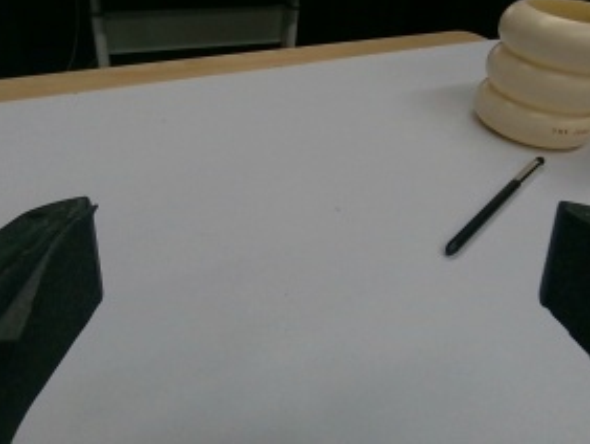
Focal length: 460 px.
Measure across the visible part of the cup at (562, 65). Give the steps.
True size ~ 13.1 cm
Endpoints: (536, 145), (584, 0)
Apparent size = sqrt((584 - 536)**2 + (145 - 0)**2) = 153 px
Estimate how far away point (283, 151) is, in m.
0.343
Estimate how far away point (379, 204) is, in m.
0.301
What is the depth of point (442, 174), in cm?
33.5
